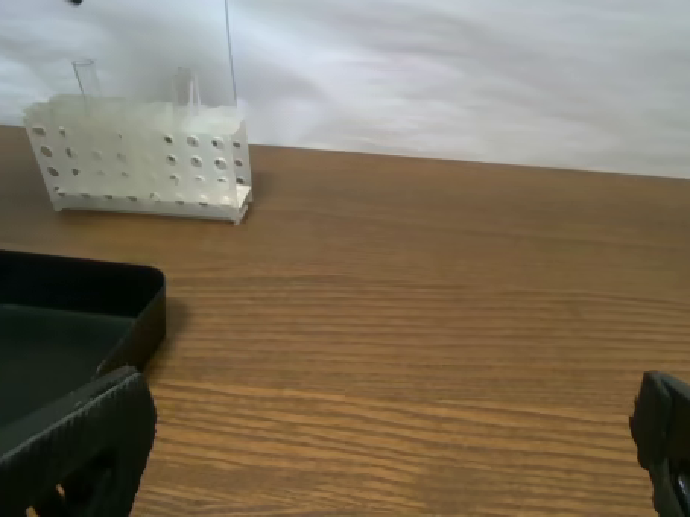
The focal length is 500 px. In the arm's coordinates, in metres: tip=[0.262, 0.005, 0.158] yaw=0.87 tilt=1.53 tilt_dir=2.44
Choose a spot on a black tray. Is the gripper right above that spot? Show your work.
Black tray: pixel (70, 324)
Where the gripper would land: below the image
Error right in the image ≈ -0.217 m
Error up in the image ≈ 0.192 m
Image right, in the arm's axes = (cos(yaw), sin(yaw)) = (cos(0.87), sin(0.87)) = (0.645, 0.764)
Image up, in the arm's axes = (-sin(yaw), cos(yaw)) = (-0.764, 0.645)
Move = error right * image right + error up * image up = -0.217 * (0.645, 0.764) + 0.192 * (-0.764, 0.645) = (-0.287, -0.042) m
Goal = tip + move = (0.262, 0.005) + (-0.287, -0.042) = (-0.025, -0.037) m
Distance to move = sqrt((-0.287)^2 + (-0.042)^2) = 0.290 m
Lined up (within 0.02 m)? 0.290 >= 0.02, so no
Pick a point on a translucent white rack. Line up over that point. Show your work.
Translucent white rack: pixel (131, 157)
Where the gripper would land: below the image
Error right in the image ≈ -0.234 m
Error up in the image ≈ 0.346 m
Image right, in the arm's axes = (cos(yaw), sin(yaw)) = (cos(0.87), sin(0.87)) = (0.645, 0.764)
Image up, in the arm's axes = (-sin(yaw), cos(yaw)) = (-0.764, 0.645)
Move = error right * image right + error up * image up = -0.234 * (0.645, 0.764) + 0.346 * (-0.764, 0.645) = (-0.415, 0.044) m
Goal = tip + move = (0.262, 0.005) + (-0.415, 0.044) = (-0.153, 0.049) m
Distance to move = sqrt((-0.415)^2 + 0.044^2) = 0.417 m
Lined up before moving (within 0.02 m)? 0.417 >= 0.02, so no
